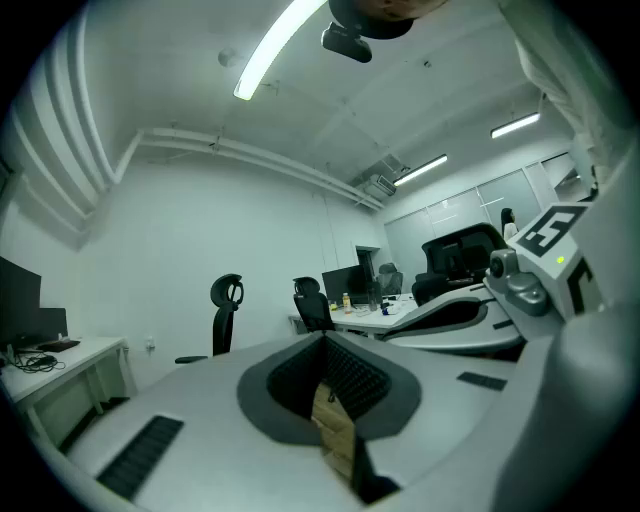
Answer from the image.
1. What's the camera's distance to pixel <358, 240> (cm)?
~318.1 centimetres
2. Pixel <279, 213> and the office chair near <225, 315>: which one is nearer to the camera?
The office chair near <225, 315>
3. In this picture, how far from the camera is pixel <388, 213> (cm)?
~352.4 centimetres
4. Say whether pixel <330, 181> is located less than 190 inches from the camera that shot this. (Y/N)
Y
